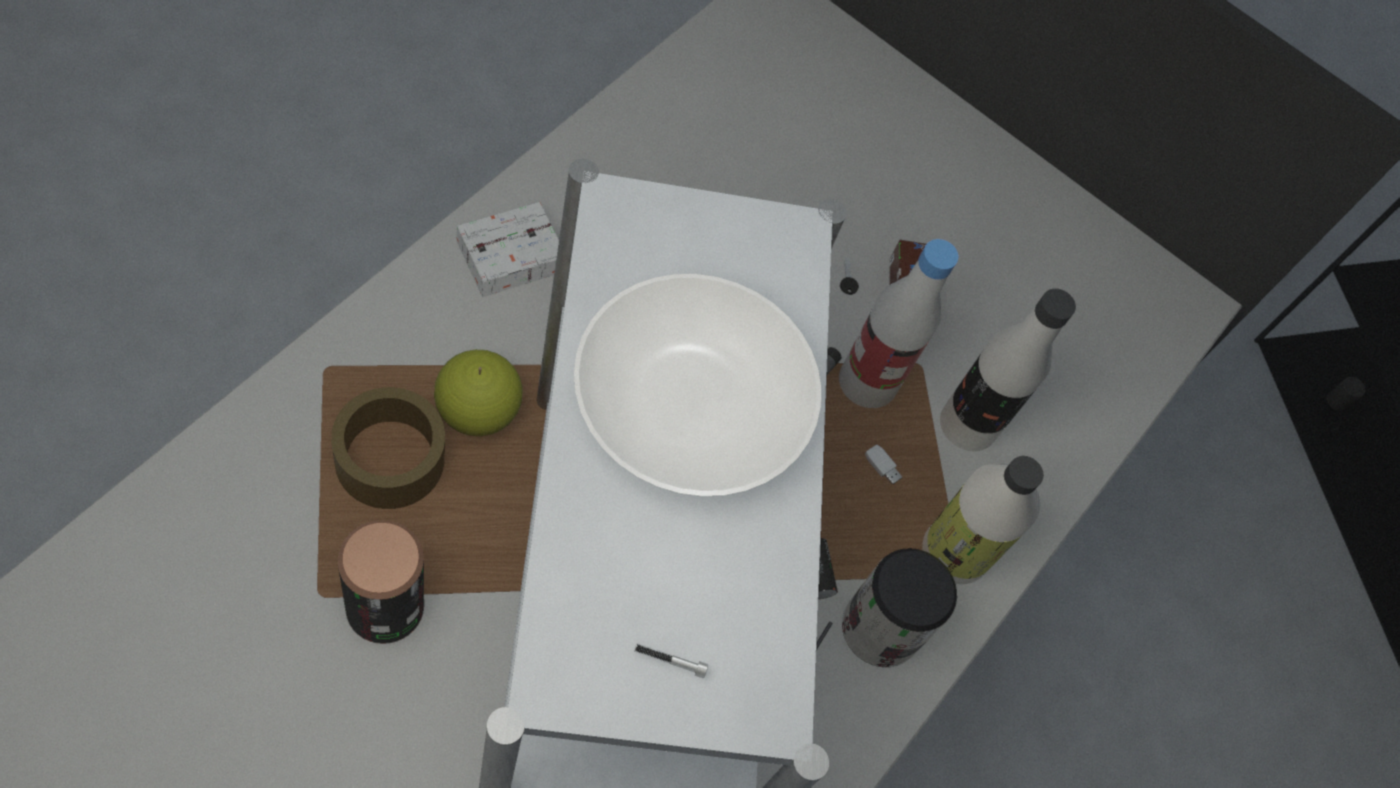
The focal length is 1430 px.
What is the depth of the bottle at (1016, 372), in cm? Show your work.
Physical size ≈ 5.7 cm
Edge pixels: (985, 348), (1035, 388)
Size in the image = sqrt((1035 - 985)^2 + (388 - 348)^2) = 64 px
Depth = focal length * physical size / size in the image = 1430 * 5.7 / 64 = 127.4 cm
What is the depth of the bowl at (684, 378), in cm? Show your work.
Physical size ≈ 16.2 cm
Edge pixels: (586, 329), (808, 440)
Size in the image = sqrt((808 - 586)^2 + (440 - 329)^2) = 248 px
Depth = focal length * physical size / size in the image = 1430 * 16.2 / 248 = 93.4 cm
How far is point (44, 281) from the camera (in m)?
2.050
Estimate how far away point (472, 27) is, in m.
2.393
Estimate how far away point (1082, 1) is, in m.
1.410
